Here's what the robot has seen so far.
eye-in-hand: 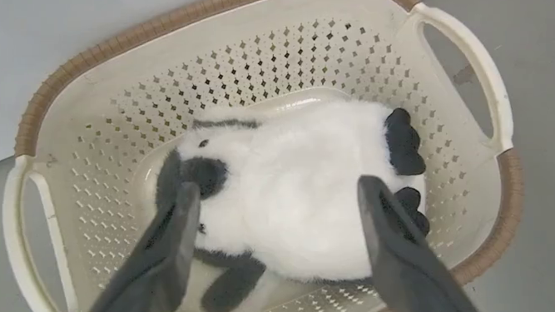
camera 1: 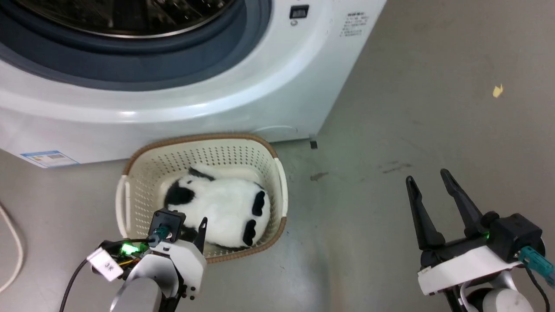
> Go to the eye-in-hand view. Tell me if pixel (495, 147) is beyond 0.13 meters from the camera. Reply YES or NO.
YES
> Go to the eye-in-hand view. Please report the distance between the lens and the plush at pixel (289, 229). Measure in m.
0.279 meters
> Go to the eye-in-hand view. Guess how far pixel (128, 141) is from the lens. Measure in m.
0.368 meters
